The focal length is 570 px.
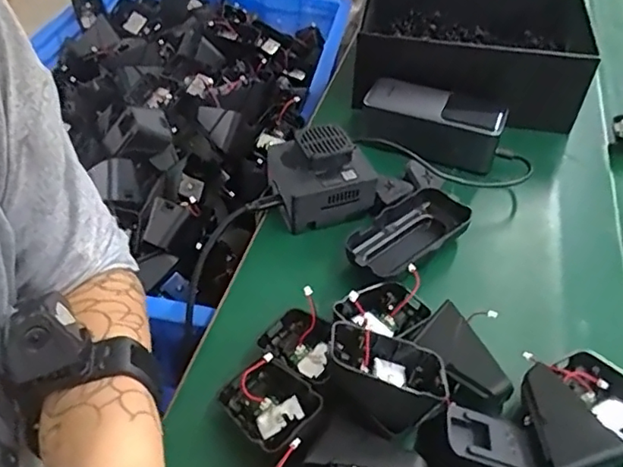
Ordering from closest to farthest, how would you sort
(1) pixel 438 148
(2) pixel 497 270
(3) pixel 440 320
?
(3) pixel 440 320 → (2) pixel 497 270 → (1) pixel 438 148

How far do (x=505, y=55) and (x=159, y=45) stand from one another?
40.0 cm

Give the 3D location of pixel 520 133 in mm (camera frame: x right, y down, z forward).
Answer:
(215, -103, 583)

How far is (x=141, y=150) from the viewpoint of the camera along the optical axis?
0.56 meters

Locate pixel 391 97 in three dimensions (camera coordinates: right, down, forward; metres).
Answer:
(0.077, -0.131, 0.546)

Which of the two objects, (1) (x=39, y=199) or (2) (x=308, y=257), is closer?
(1) (x=39, y=199)

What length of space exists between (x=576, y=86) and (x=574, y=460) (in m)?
0.38

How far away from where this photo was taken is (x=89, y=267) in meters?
0.34

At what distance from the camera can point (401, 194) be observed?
49.7cm

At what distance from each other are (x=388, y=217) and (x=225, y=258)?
15.3 centimetres

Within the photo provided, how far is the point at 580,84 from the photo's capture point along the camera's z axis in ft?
1.80

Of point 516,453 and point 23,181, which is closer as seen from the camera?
point 23,181

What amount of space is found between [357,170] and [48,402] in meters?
0.29

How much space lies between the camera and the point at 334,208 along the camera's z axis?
18.53 inches

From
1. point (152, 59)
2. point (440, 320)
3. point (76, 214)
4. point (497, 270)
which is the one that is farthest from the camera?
point (152, 59)

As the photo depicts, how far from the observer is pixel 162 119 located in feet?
1.88

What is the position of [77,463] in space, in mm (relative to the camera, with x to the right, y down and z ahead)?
(-97, 96, 236)

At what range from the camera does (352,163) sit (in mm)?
477

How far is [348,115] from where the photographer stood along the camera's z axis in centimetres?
60.5

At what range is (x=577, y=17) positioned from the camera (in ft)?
2.08

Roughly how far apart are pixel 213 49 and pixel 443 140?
353 millimetres

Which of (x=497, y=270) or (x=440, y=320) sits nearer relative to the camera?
(x=440, y=320)

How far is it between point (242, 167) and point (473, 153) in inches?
8.88
